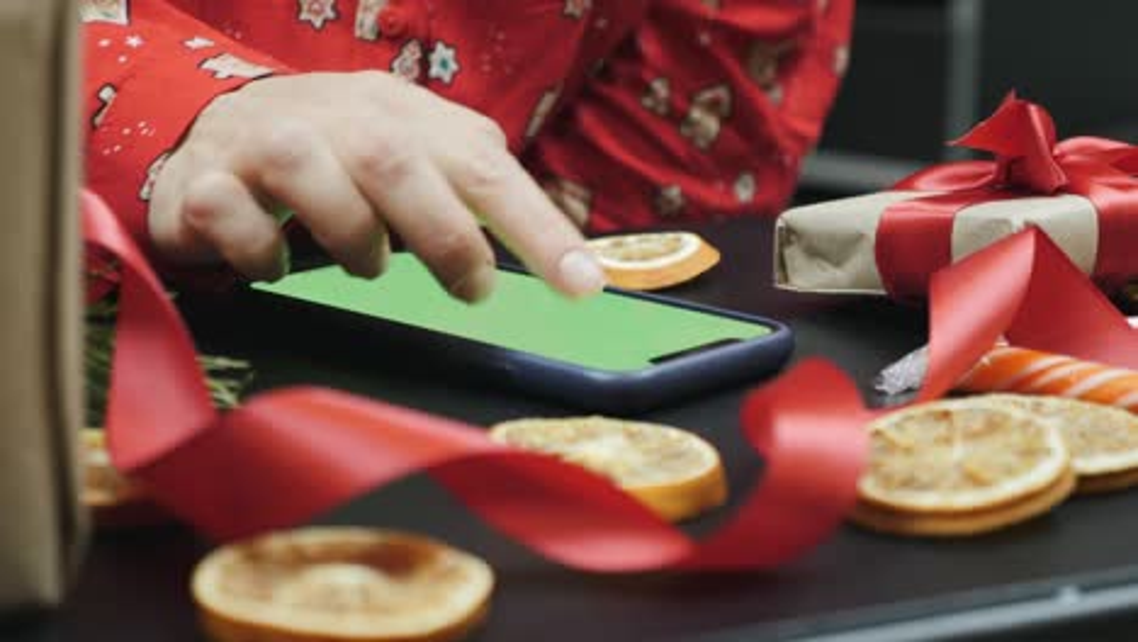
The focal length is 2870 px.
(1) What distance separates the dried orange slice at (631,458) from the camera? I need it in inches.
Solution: I'd estimate 26.9 in.
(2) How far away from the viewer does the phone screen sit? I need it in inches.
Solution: Depth: 31.5 in.
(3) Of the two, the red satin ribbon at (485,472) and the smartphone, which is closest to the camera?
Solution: The red satin ribbon is in front.
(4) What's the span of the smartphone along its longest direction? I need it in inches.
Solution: Estimated 5.7 in.
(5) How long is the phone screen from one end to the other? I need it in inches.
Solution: Looks like 5.6 in.
